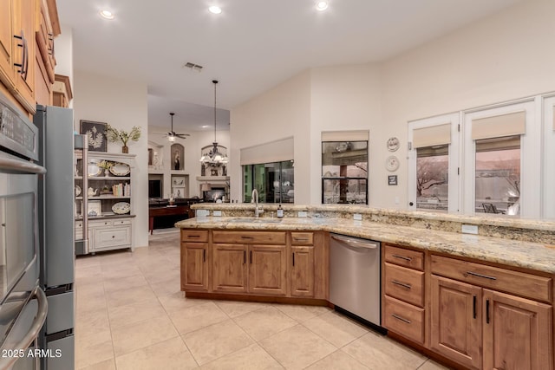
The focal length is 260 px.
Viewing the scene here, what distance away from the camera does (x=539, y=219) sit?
6.95ft

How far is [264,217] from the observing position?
3447mm

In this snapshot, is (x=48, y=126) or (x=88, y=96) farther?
(x=88, y=96)

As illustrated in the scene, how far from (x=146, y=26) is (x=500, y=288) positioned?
4.53 m

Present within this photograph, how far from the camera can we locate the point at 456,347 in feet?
5.94

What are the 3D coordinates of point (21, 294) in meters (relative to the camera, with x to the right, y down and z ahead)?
(-0.87, 0.37, 0.89)

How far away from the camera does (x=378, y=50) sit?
4062mm

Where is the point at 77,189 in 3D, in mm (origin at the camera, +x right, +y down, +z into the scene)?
(-3557, 77, 4672)

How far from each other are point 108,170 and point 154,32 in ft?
9.12

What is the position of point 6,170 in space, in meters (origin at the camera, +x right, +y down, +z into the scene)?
(-0.81, -0.04, 0.78)

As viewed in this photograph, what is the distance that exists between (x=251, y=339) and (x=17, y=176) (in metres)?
2.01

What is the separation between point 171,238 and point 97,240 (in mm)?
1815

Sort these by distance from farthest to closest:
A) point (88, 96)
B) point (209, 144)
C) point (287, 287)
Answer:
point (209, 144) → point (88, 96) → point (287, 287)

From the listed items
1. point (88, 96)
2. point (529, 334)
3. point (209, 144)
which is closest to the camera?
point (529, 334)

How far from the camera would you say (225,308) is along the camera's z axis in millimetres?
2809

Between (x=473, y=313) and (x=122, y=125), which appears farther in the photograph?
(x=122, y=125)

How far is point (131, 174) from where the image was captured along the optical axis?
16.9ft

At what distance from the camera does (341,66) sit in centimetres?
450

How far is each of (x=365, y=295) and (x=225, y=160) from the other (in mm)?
5269

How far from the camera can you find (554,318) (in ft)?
4.72

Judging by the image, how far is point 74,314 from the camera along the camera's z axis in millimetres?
1388

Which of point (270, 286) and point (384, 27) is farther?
point (384, 27)

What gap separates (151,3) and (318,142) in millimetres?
2994
